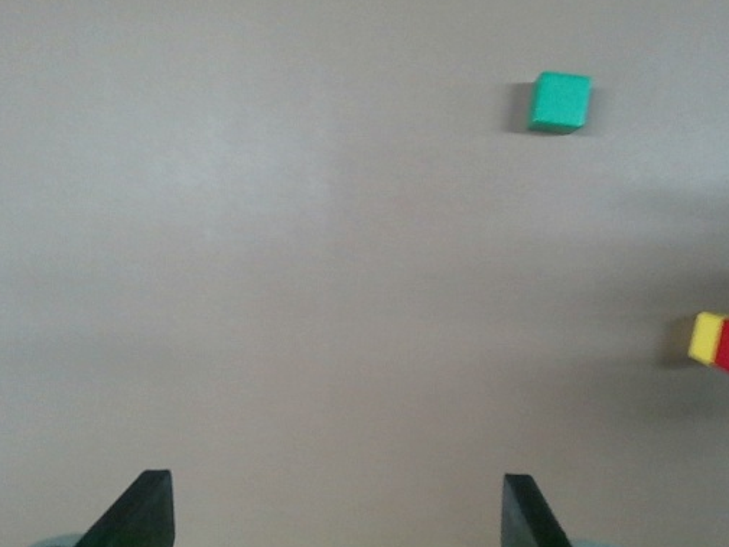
**Estimate how far the spot at pixel (345, 186) lies from the spot at pixel (425, 69) in the physical scene.**
About 15.2 centimeters.

**Estimate how far the spot at pixel (29, 445) lies from the spot at pixel (697, 259) in the physical scene.**
About 84.2 centimeters.

**Estimate how far the spot at pixel (163, 13) lies from the spot at pixel (640, 289) in the physical scene.**
About 61.3 centimeters.

**Camera-to-spot at pixel (29, 445) range?**
About 72.0 centimeters.

**How far is the spot at pixel (640, 289) from me, looking through this camera?**
About 61.1 centimeters.

**Distance of the spot at pixel (697, 259) from the lens?**
About 60.1 centimeters.

**How far is the spot at pixel (425, 530) from where the picture was taken?**
About 66.9 centimeters.

